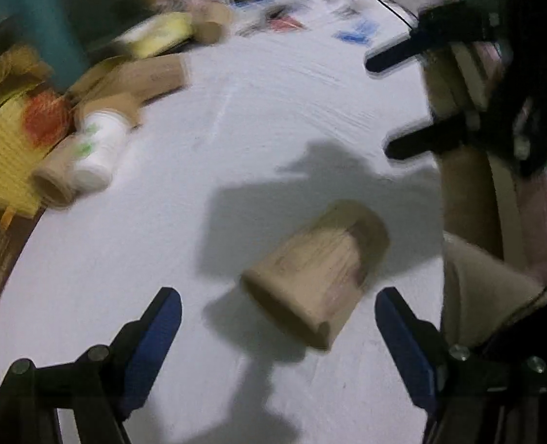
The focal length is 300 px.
When you look at this photo, can you tell me which of the two, the spot at pixel 435,355 or the spot at pixel 511,62, is positioned farther away from the camera that took it? -> the spot at pixel 511,62
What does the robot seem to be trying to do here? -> It seems to be about to pick up a brown cup that is lying on its side.
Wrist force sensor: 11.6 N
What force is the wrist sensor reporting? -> The wrist sensor is reporting 11.6 N.
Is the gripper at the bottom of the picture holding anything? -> No, its dark fingers are open on either side of a brown cup, and it doesn't appear to be gripping anything.
Compared with the white tablecloth at 281,123, is the brown paper cup at 319,274 closer to the camera? -> yep
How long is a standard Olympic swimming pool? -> A standard Olympic swimming pool is 50 metres long.
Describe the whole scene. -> A brown cup lies on its side on a white surface, with dark gripper fingers at the lower edge and another set of dark fingers at the upper right. More brown cups and a white one are blurred in the background on the left, near something red and yellow. Shadows fall across the white surface around the nearest cup.
